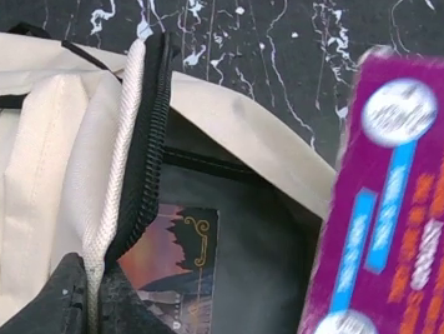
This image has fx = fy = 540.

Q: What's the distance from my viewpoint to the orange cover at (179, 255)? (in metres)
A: 0.378 m
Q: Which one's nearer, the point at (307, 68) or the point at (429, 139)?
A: the point at (429, 139)
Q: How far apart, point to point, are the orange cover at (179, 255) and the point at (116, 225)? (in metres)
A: 0.257 m
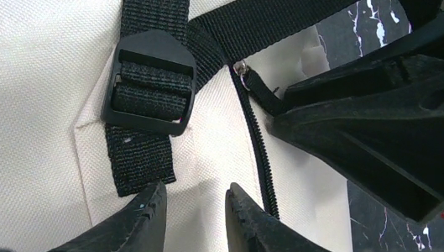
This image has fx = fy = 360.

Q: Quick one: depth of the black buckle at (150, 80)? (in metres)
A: 0.127 m
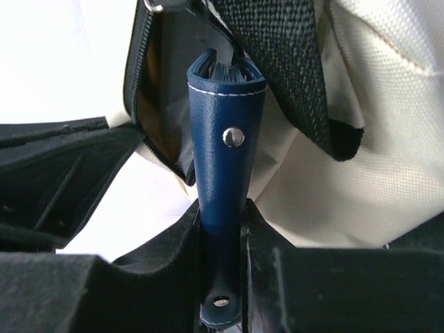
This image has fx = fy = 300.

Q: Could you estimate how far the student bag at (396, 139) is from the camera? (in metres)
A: 0.096 m
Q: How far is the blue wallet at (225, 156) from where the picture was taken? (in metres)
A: 0.091 m
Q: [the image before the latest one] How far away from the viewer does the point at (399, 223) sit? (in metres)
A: 0.335 m
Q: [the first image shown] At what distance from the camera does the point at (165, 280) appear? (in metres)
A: 0.375 m
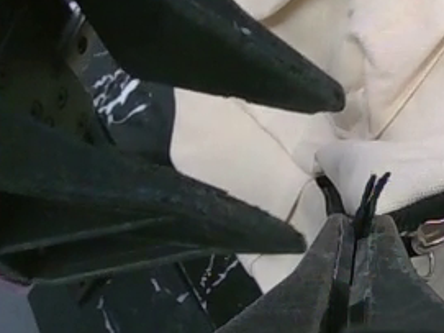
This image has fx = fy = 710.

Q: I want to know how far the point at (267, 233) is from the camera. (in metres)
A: 0.192 m
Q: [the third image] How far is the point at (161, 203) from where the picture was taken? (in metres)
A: 0.715 m
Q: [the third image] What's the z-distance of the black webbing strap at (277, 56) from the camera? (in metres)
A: 0.080 m
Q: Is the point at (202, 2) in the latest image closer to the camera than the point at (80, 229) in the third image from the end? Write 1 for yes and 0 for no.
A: 0
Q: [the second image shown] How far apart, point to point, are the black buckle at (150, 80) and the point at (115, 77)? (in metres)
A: 0.012 m
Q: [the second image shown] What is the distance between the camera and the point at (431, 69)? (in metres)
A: 0.143 m
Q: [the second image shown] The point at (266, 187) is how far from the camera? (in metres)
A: 0.175 m
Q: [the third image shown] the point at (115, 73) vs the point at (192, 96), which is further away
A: the point at (115, 73)
